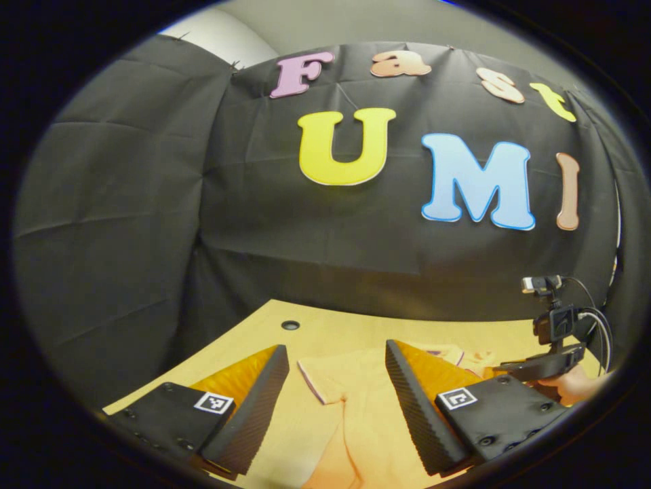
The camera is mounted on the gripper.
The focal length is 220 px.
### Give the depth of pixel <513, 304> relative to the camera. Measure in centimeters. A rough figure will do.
~54 centimeters

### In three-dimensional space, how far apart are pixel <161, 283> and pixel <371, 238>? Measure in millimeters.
~899 millimeters

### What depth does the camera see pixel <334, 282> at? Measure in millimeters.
~733 millimeters

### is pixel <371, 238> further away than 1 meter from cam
no

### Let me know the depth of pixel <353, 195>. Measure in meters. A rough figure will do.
~0.70 meters

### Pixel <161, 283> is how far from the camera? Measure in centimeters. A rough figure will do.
~74 centimeters

